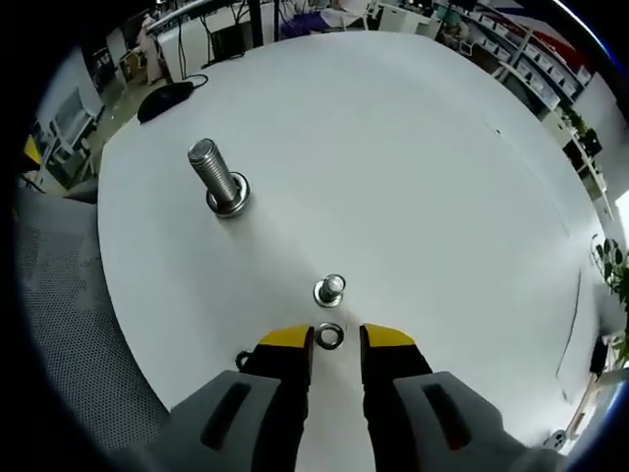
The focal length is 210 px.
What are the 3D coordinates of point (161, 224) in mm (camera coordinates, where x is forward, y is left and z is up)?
(146, 154, 9)

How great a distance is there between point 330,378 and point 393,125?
0.826 feet

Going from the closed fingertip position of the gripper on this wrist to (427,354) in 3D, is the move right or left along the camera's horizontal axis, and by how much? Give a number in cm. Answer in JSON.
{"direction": "right", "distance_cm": 6.3}

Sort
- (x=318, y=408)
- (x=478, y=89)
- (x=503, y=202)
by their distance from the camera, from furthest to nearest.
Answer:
(x=478, y=89), (x=503, y=202), (x=318, y=408)

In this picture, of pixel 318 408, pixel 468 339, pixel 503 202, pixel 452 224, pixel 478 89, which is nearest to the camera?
pixel 318 408

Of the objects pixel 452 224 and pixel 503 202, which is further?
pixel 503 202

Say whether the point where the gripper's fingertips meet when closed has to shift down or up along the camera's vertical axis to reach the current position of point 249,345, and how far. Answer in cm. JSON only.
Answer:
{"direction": "down", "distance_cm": 2.1}

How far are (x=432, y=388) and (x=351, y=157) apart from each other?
0.599 feet

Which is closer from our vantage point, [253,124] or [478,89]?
[253,124]

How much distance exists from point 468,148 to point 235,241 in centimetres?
28.7

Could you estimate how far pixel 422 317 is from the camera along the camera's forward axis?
136 mm

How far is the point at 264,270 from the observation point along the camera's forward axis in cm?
14.1

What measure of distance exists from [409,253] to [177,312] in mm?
189

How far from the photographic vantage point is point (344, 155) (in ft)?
0.60

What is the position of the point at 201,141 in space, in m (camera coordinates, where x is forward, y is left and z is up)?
(0.098, 0.076, 0.056)

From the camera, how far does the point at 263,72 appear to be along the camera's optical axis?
0.802ft

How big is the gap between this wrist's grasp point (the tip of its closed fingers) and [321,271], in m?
0.04

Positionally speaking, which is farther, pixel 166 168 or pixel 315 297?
pixel 166 168

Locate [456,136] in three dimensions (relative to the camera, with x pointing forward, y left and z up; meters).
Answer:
(0.218, -0.172, 0.132)

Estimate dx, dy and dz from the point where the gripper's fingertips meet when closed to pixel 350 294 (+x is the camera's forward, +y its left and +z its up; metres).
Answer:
(0.012, -0.004, 0.014)

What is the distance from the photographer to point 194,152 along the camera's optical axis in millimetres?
95

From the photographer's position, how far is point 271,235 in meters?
0.15

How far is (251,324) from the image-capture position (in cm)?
12.6

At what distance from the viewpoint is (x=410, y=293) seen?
14.2cm

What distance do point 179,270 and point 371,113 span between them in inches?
10.01

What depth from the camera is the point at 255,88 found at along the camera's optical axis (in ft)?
0.73

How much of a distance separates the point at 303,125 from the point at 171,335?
232 mm
